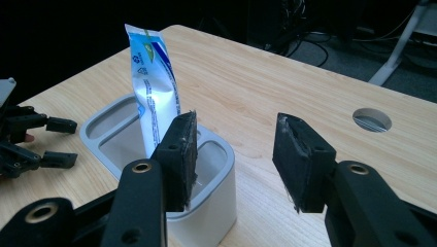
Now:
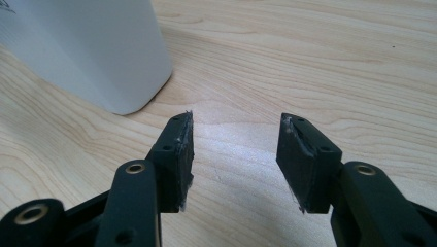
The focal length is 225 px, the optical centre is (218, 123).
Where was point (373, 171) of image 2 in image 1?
on the gripper
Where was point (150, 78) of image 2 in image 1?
[222, 231]
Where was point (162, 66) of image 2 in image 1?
[231, 219]
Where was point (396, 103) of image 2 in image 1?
out of view
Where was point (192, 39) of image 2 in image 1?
[252, 177]
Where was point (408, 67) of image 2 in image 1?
out of view
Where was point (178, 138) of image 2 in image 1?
on the gripper
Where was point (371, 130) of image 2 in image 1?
out of view
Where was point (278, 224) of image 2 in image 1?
out of view
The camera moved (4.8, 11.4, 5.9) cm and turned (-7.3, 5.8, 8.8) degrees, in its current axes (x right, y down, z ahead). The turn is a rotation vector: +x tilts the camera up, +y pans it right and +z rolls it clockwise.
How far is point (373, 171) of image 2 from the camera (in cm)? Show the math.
Match in image 1: it moves with the camera, so can't triangulate
Estimated depth ≈ 6.7 cm
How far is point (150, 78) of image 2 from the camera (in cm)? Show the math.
Match in image 1: (222, 231)
Lens distortion: small
Without the rotation = (222, 231) rotated by (7.3, -5.8, -8.8) degrees = (213, 198)
Shift in y = 198 - 78 = 120 px
Pixels from centre = 198 - 123 = 75 px
Depth = (focal length * move down - pixels from centre * move ahead) / shift = (225 * 11.4 - 75 * 5.9) / 120 = (2565 - 442.5) / 120 = 2122.5 / 120 = 17.7 cm
